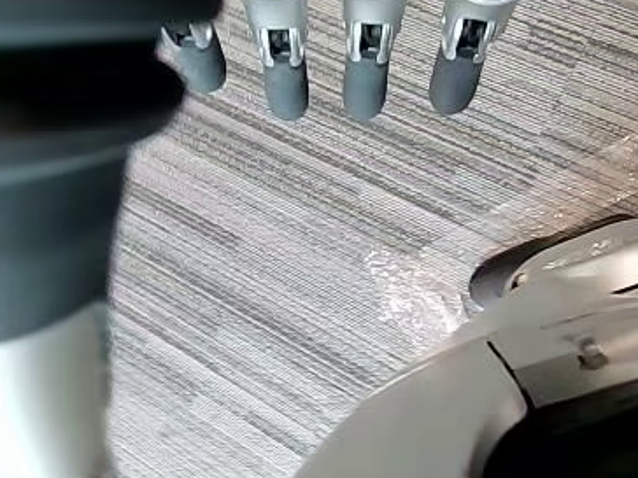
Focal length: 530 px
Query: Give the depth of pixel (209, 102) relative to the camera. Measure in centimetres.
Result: Roughly 69.6 centimetres.
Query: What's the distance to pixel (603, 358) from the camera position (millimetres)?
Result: Roughly 199 millimetres.
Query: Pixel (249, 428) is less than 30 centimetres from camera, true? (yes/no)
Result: No.
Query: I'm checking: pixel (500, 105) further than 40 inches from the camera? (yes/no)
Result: No.
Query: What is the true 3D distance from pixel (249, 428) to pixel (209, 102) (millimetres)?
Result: Roughly 428 millimetres.
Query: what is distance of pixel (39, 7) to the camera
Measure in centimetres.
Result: Roughly 4.6 centimetres.
